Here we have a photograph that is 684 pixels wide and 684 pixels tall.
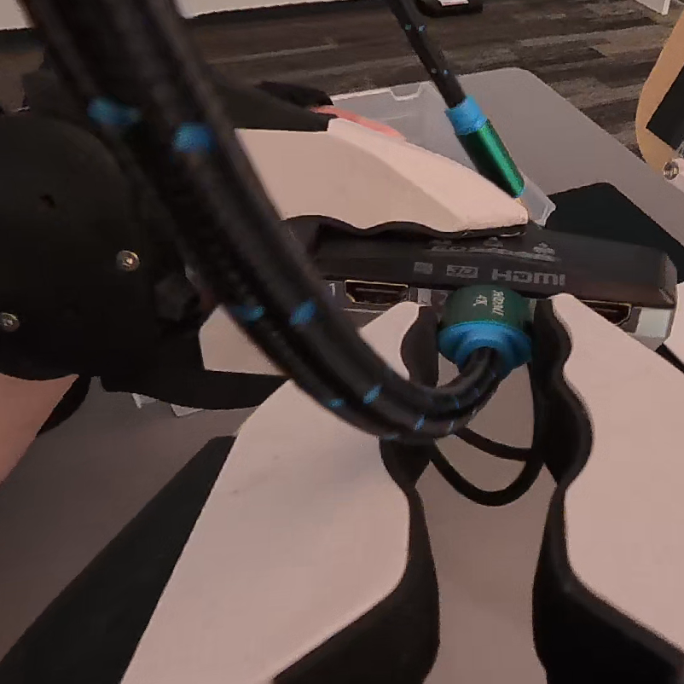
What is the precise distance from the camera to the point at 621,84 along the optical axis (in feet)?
8.213

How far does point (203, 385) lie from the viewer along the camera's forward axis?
21.5 centimetres

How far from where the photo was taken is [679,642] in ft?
0.199

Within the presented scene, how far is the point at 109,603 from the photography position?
78mm

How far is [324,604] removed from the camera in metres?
0.073

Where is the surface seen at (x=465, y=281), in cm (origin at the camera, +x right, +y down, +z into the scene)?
(3.0, -1.4, 15.4)

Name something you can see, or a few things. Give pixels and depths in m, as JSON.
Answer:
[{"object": "HDMI switch", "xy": [501, 273], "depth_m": 0.155}]

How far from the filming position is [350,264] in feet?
0.549

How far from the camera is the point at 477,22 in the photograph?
2.956m

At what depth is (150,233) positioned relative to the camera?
196mm
